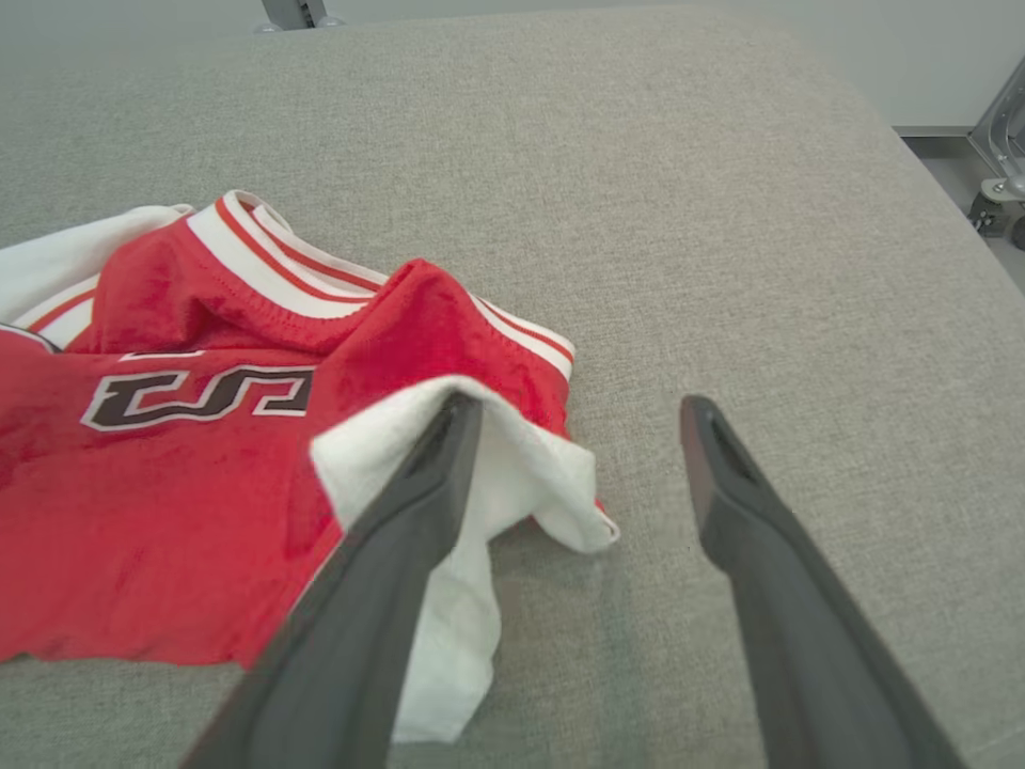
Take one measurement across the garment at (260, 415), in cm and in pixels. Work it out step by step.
Actual size ~ 14.2 cm
Edge pixels: (224, 663), (289, 227)
Size in pixels = sqrt((289 - 224)**2 + (663 - 227)**2) = 441 px
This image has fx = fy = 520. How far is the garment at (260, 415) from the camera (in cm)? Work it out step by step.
Depth = focal length * actual size / size in pixels = 520 * 14.2 / 441 = 16.7 cm
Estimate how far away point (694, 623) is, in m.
0.172
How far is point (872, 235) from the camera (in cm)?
26.2
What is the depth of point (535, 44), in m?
0.337
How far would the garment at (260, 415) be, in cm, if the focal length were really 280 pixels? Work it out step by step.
Depth = focal length * actual size / size in pixels = 280 * 14.2 / 441 = 9.0 cm
